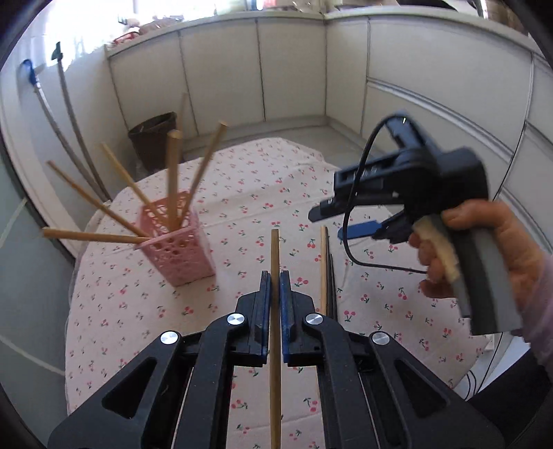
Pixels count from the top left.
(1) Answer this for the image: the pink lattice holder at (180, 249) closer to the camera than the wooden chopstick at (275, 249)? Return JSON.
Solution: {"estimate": false}
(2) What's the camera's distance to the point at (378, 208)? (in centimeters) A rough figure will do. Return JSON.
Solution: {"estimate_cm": 36}
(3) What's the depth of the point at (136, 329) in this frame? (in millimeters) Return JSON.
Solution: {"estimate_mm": 219}
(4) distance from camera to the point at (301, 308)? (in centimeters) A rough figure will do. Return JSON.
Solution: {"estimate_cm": 9}
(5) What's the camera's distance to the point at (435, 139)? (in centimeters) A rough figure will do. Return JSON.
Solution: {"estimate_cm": 55}
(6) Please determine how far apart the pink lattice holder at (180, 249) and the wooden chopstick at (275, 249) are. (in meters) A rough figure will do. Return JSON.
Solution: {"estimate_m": 0.13}
